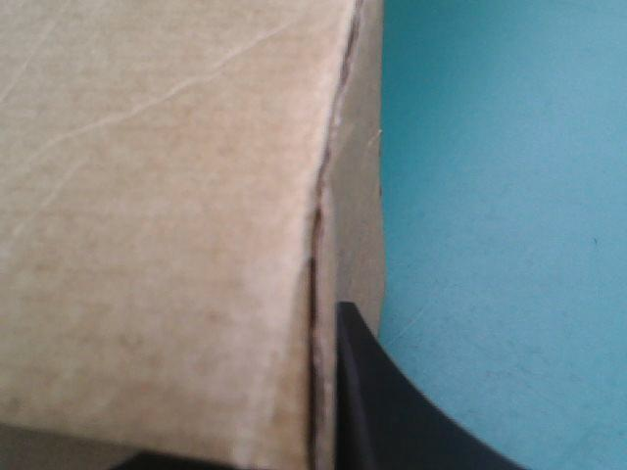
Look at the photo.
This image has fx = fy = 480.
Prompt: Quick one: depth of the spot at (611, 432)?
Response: 0.199 m.

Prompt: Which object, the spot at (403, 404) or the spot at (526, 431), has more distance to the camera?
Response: The spot at (526, 431).

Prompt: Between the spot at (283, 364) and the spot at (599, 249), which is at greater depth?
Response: The spot at (599, 249).

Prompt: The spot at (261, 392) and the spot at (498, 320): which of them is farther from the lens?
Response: The spot at (498, 320).

